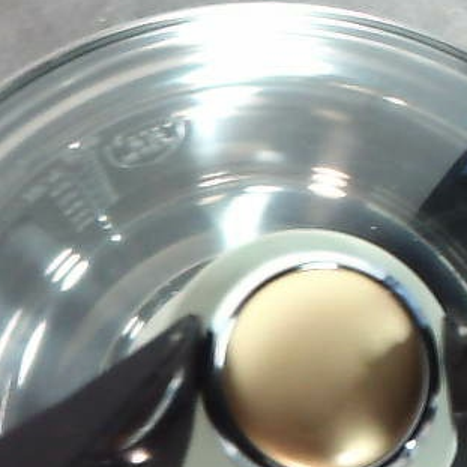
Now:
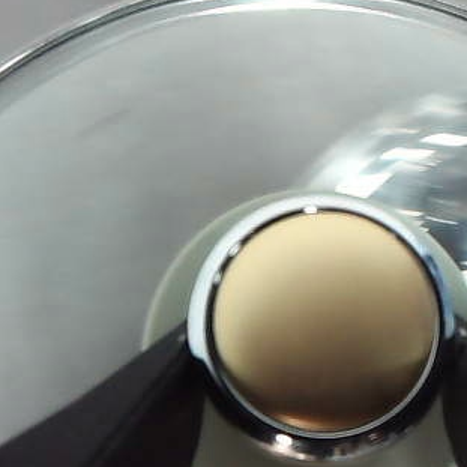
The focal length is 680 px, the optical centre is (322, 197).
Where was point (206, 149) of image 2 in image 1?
out of view
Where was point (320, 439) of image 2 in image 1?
moved
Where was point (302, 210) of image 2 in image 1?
moved
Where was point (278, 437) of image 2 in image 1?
moved
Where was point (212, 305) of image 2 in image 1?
moved
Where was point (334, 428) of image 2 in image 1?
moved
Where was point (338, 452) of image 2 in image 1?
moved
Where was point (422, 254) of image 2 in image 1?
moved
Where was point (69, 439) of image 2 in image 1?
on the gripper
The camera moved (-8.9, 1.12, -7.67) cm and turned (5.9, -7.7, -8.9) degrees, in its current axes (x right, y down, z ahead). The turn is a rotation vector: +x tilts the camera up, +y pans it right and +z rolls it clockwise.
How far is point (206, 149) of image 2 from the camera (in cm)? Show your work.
Match in image 1: out of view, so can't triangulate
Estimated depth ~ 44.4 cm
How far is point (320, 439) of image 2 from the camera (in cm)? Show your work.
Match in image 1: it moved, so can't triangulate
Estimated depth ~ 10.2 cm
